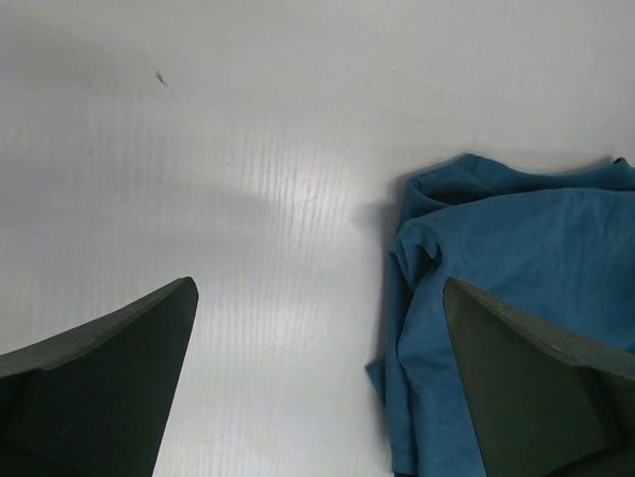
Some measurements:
Input: At what distance from the camera does the spot at pixel x=302, y=378 appear? [cm]
Output: In camera coordinates, the spot at pixel x=302, y=378 has a depth of 26.7 cm.
Input: What is the distance between the spot at pixel x=124, y=235 and the spot at pixel x=499, y=192, measured point to point? [cm]
Output: The straight-line distance between the spot at pixel x=124, y=235 and the spot at pixel x=499, y=192 is 23.2 cm.
Input: Who is nearer to the camera, the spot at pixel x=195, y=261 or the spot at pixel x=499, y=192?
Output: For the spot at pixel x=195, y=261 versus the spot at pixel x=499, y=192, closer to the camera is the spot at pixel x=195, y=261.
Input: What distance is the spot at pixel x=17, y=120 from the camera at? [cm]
Output: The camera is separated from the spot at pixel x=17, y=120 by 18.6 cm.
Input: Estimate the distance from the camera to the spot at pixel x=163, y=277. [cm]
Output: From where the picture was taken, the spot at pixel x=163, y=277 is about 22.2 cm away.
Input: What's the distance from my viewpoint to the spot at pixel x=192, y=423? [cm]
Output: The distance between the camera and the spot at pixel x=192, y=423 comes out to 24.9 cm.
Input: For this image, determine the depth of the spot at pixel x=124, y=235. [cm]
Output: The distance between the lens and the spot at pixel x=124, y=235 is 21.1 cm.
Input: Straight-line distance, the spot at pixel x=195, y=261 to the spot at pixel x=17, y=120? [cm]
Output: The 3D distance between the spot at pixel x=195, y=261 and the spot at pixel x=17, y=120 comes to 10.2 cm.
